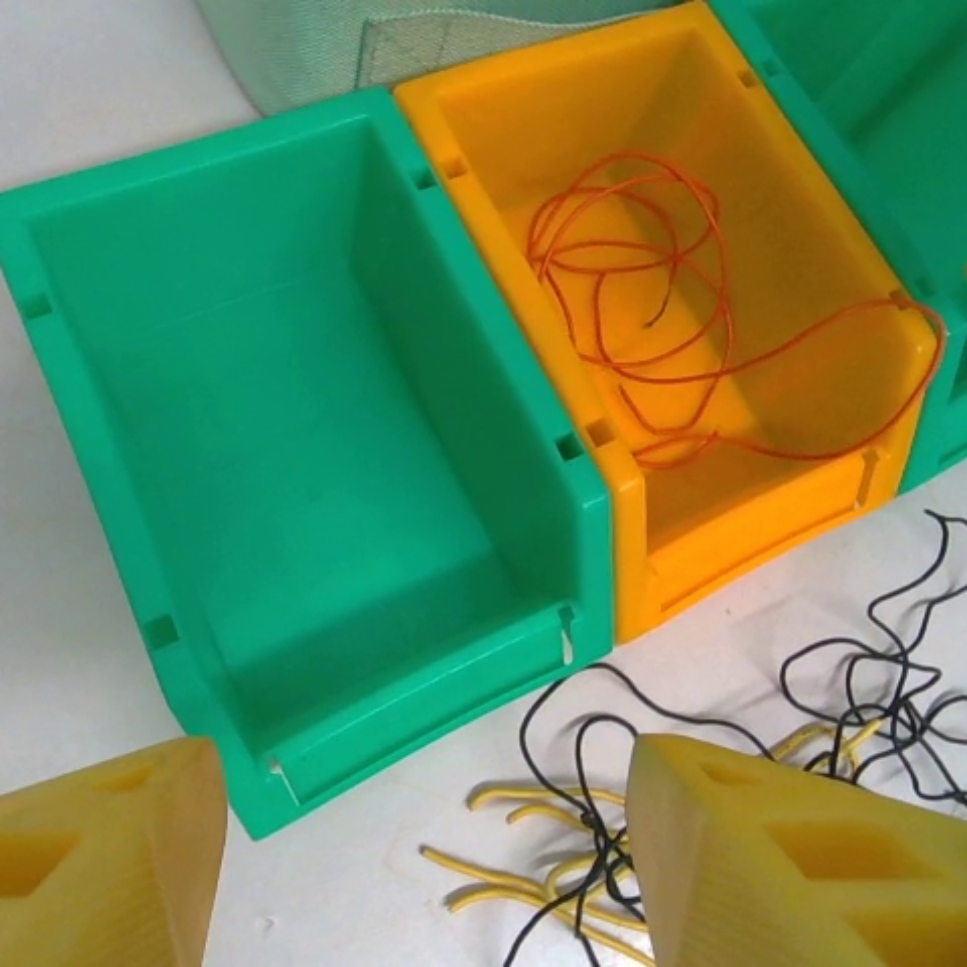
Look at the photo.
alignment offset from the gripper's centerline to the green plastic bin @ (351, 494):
Left 24 millimetres, down 51 millimetres.
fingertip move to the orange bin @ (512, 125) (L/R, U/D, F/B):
Right 31 millimetres, up 65 millimetres, forward 223 millimetres.
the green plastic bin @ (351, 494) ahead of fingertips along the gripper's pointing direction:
176 millimetres.
